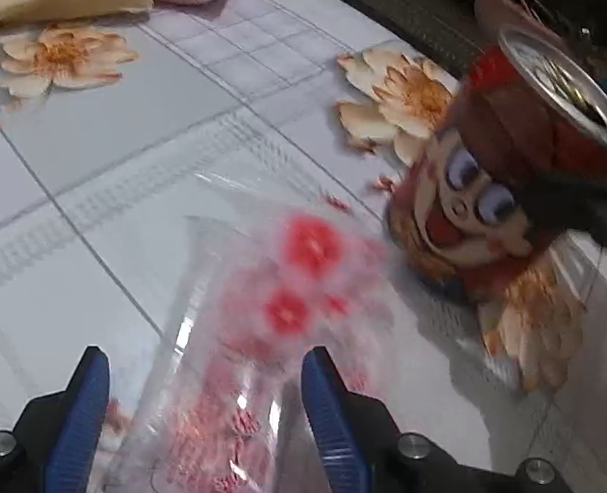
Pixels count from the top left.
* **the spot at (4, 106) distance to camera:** 162 mm
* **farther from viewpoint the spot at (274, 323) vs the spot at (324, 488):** the spot at (274, 323)
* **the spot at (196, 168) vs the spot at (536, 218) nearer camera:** the spot at (536, 218)
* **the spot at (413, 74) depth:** 270 mm
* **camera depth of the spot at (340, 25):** 284 mm
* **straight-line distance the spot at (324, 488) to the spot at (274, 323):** 57 mm
